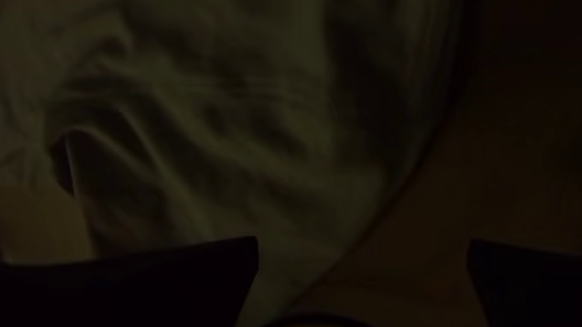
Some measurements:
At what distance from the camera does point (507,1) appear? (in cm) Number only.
9.3
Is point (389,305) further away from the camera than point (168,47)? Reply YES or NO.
YES
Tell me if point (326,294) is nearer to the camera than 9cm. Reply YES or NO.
NO
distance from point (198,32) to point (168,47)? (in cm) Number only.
1.7
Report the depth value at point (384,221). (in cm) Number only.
14.7
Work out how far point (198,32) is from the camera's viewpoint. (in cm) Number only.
13.7
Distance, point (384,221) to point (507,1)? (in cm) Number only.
9.5
